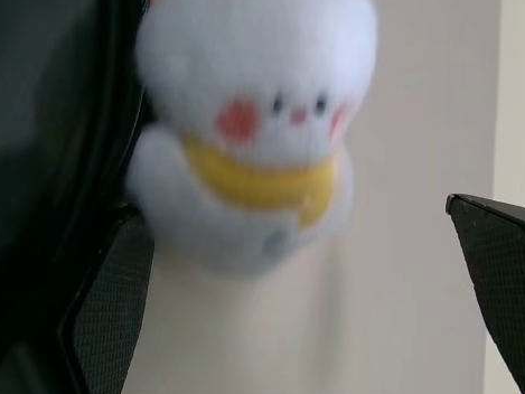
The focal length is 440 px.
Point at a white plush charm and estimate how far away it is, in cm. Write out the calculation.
Position in the image: (252, 112)
Edges: (142, 83), (351, 118)
Apparent span = √((351 - 142)² + (118 - 83)²) = 212 px
Physical span ≈ 4.4 cm
Distance from the camera = focal length · physical span / apparent span = 440 · 4.4 / 212 = 9.1 cm
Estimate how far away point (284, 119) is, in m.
0.085
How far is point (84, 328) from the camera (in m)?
0.064
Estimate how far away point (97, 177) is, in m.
0.088
